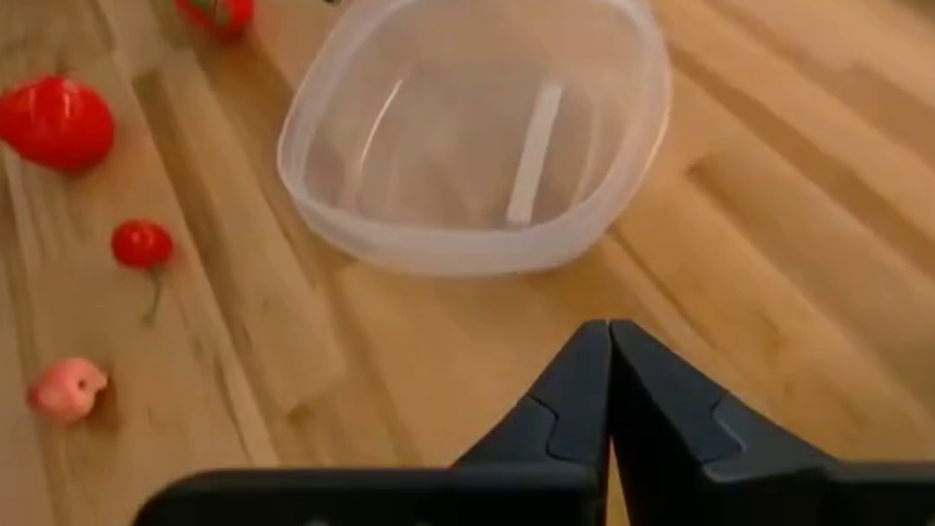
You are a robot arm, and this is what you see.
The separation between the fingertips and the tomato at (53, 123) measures 38.7 cm.
